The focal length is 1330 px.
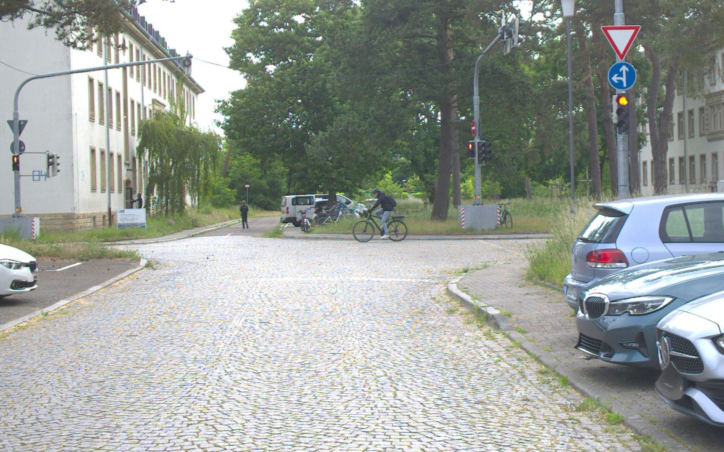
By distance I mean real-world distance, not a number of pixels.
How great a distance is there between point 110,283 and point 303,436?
18033 mm

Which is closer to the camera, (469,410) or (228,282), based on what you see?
(469,410)

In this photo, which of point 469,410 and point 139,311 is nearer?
point 469,410

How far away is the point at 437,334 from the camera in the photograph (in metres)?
15.0

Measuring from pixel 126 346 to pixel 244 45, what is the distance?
56.8m

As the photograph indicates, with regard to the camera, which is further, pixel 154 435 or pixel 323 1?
pixel 323 1

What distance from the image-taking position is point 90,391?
10701mm

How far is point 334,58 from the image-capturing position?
6740cm

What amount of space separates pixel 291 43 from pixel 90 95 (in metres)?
12.2

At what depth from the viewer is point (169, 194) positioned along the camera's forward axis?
3139 inches

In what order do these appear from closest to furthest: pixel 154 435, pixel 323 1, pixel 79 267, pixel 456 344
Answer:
pixel 154 435 → pixel 456 344 → pixel 79 267 → pixel 323 1

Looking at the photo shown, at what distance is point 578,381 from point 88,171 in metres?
52.4

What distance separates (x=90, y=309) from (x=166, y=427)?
11764mm

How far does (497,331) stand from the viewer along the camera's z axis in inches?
611

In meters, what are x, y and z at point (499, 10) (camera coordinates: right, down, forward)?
(5.16, -8.02, 49.80)

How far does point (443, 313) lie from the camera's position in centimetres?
1800

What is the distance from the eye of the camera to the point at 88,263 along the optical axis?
1239 inches

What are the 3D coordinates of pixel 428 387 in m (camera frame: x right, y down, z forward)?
(0.54, 1.30, 10.79)

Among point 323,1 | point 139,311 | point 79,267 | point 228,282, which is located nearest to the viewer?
point 139,311

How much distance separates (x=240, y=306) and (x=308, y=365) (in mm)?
6875

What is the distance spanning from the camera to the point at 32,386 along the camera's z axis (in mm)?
11182

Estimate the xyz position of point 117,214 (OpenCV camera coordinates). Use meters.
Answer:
(-12.74, -0.58, 69.28)

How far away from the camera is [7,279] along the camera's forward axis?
19.9 meters
